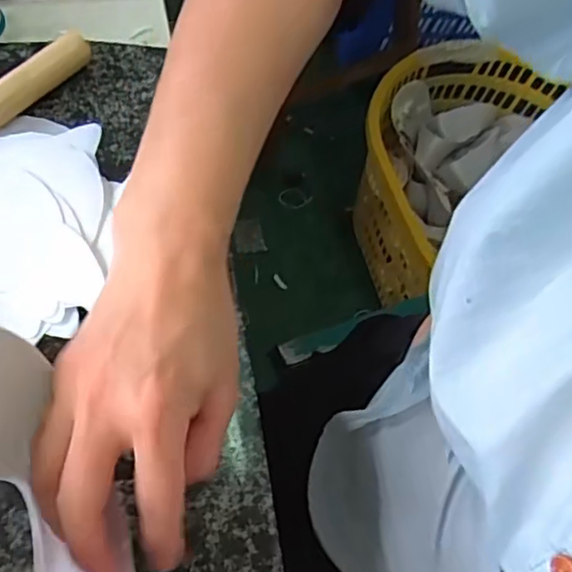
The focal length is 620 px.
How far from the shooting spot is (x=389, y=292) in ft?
4.078

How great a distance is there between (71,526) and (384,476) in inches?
8.05

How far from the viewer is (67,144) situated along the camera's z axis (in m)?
0.381

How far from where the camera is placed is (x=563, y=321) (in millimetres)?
244

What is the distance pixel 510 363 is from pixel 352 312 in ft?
3.438

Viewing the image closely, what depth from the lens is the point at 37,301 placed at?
0.328 m

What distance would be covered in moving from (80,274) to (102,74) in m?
0.180

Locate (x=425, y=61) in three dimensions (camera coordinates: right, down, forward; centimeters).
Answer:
(23.5, -40.7, 124.2)

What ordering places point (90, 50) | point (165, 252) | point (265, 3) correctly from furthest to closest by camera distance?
point (90, 50)
point (265, 3)
point (165, 252)

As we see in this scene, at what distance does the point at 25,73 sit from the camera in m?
0.394

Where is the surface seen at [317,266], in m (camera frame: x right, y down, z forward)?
(0.051, -0.037, 1.328)

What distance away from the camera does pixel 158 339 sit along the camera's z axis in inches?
9.62

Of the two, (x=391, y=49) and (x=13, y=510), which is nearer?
(x=13, y=510)

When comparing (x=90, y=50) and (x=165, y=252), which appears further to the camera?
(x=90, y=50)

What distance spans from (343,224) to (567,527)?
1164mm

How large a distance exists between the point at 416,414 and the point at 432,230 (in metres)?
0.833

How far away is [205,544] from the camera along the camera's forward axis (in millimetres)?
307

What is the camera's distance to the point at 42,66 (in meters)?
0.404

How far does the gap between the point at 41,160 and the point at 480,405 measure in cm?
27.8

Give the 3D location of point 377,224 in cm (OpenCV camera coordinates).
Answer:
(15.5, -11.2, 122.9)

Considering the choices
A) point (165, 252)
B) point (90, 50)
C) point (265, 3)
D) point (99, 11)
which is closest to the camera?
point (165, 252)

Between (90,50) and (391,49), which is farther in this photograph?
(391,49)

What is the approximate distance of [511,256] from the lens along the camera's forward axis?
24.8 cm
